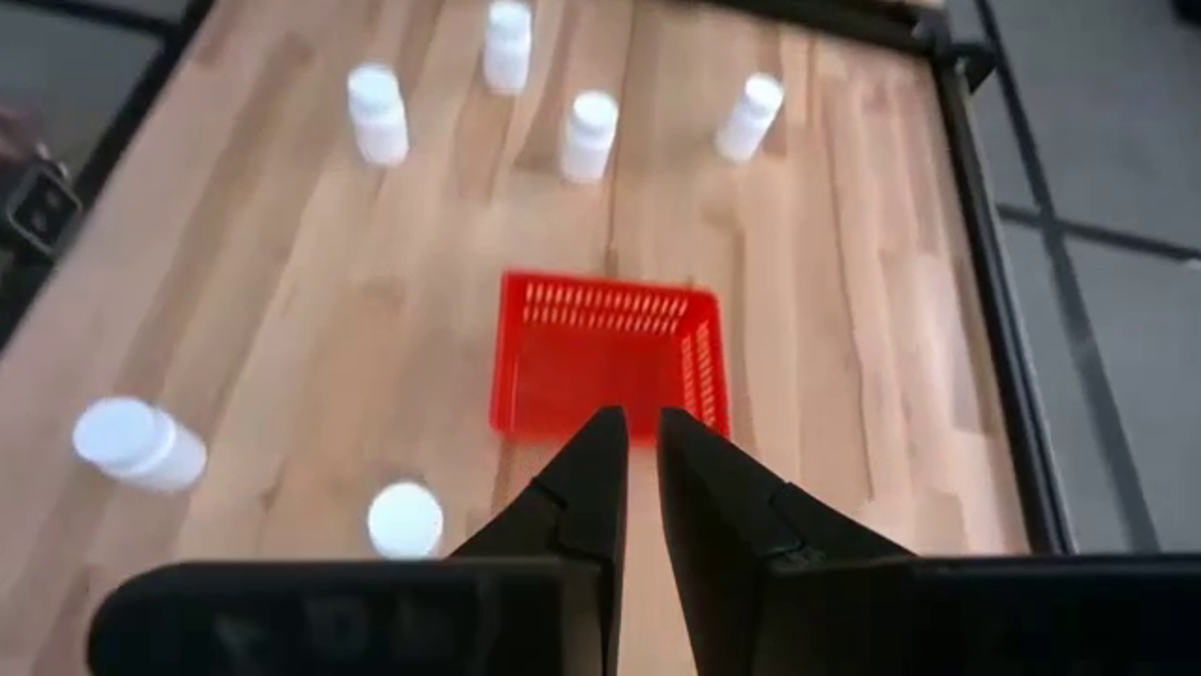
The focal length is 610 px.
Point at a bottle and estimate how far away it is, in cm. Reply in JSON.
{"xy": [378, 106], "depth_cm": 44.5}
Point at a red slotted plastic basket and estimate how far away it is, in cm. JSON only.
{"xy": [607, 344], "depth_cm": 46.2}
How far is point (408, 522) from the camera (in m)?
0.321
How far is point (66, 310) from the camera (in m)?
0.397
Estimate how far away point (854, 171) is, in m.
0.596
